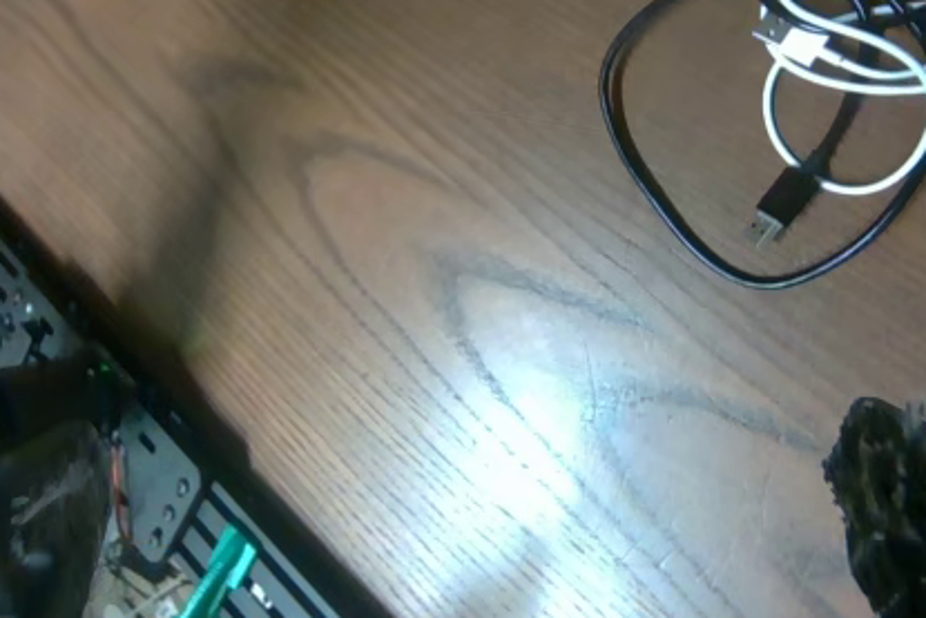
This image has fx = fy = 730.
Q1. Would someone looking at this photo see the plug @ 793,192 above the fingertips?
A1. yes

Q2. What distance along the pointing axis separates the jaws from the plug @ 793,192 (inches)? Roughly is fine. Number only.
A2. 8

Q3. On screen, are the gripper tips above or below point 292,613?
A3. above

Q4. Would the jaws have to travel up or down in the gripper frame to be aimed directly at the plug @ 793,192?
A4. down

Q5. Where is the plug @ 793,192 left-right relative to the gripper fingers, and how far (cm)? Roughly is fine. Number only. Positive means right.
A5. 13

